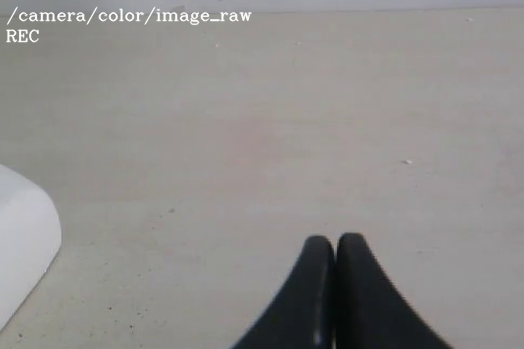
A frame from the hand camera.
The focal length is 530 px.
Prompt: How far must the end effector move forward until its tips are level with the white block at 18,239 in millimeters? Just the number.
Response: 173

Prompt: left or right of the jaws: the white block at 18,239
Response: left

